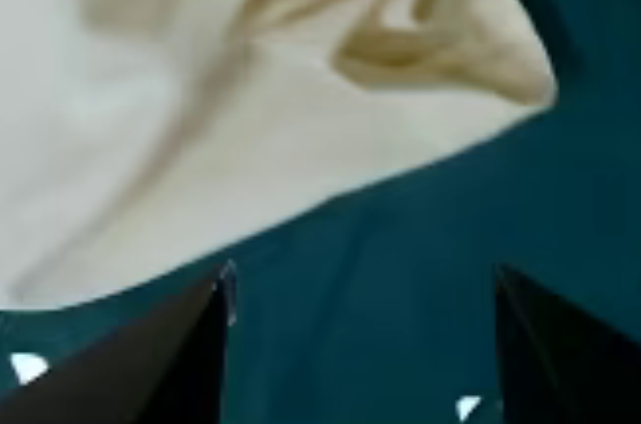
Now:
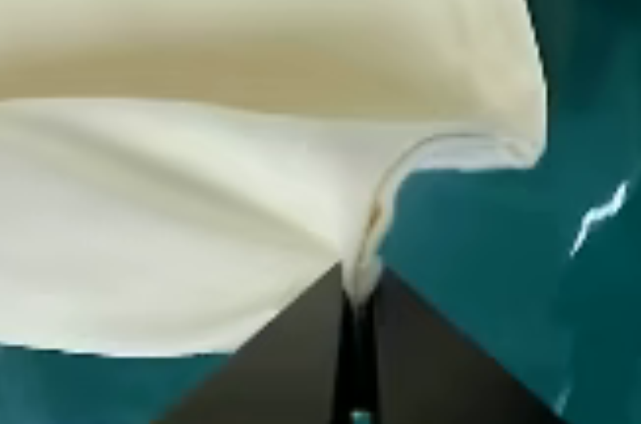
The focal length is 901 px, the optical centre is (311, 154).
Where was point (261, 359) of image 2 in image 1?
on the gripper
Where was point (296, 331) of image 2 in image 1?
on the gripper
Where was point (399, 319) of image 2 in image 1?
on the gripper
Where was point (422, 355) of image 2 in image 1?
on the gripper
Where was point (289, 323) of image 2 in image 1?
on the gripper
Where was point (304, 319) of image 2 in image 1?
on the gripper
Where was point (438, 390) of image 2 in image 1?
on the gripper
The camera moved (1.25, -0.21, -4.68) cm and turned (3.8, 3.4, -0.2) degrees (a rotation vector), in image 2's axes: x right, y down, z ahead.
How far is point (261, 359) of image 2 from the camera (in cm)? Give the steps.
In image 1: it moves with the camera, so can't triangulate
Depth ≈ 12.4 cm
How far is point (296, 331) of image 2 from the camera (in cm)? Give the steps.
In image 1: it moves with the camera, so can't triangulate
Depth ≈ 13.4 cm
